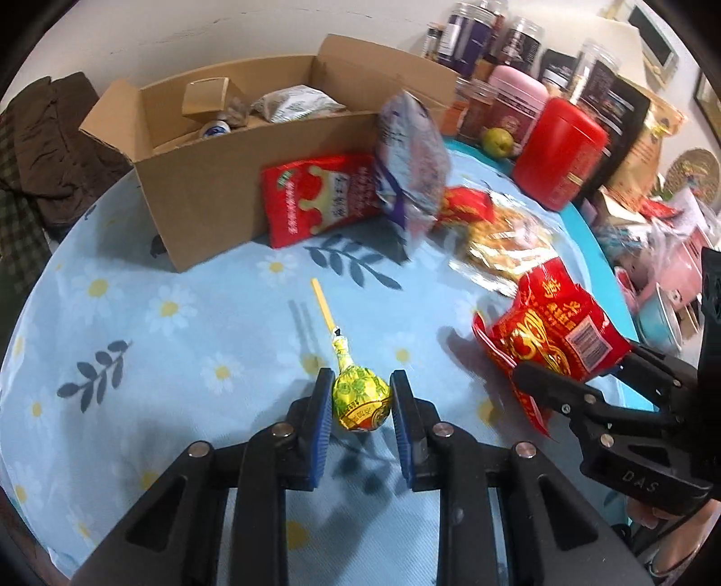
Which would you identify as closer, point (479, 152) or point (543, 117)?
point (543, 117)

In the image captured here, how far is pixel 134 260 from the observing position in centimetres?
14.6

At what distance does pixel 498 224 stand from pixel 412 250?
80 mm

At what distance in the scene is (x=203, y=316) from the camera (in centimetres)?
14.0

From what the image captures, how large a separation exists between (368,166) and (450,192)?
0.067m

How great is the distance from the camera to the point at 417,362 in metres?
0.150

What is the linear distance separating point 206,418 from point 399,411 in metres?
0.093

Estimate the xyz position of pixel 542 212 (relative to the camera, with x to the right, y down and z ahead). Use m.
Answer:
(0.237, -0.119, 0.287)

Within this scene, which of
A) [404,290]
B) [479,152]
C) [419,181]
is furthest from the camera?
[479,152]

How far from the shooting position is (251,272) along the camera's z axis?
0.163 m

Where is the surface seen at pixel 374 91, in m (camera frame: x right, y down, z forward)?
(0.016, -0.225, 0.228)

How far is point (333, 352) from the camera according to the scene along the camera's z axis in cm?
14.5

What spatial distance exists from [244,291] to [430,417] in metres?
0.124

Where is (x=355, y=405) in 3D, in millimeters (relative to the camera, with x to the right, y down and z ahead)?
(-2, 39, 101)

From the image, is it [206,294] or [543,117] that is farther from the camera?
[543,117]

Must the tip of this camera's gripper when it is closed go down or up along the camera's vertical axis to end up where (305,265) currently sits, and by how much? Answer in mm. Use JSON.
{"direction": "up", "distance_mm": 60}

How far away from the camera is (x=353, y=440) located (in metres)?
0.122

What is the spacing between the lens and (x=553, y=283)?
140mm

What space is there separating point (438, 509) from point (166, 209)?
20.9 cm

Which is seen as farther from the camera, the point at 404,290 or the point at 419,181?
the point at 404,290

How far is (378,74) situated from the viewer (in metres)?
0.212

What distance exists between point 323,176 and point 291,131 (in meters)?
0.039

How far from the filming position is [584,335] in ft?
0.403

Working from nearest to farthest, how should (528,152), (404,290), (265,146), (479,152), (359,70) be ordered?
1. (265,146)
2. (404,290)
3. (359,70)
4. (528,152)
5. (479,152)

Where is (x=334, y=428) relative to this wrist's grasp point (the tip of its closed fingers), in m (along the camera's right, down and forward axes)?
(-0.012, 0.025, -0.008)

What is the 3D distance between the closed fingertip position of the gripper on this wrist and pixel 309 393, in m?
0.026

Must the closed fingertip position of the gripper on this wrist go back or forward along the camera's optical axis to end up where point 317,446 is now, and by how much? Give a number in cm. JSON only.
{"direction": "back", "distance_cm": 5.6}
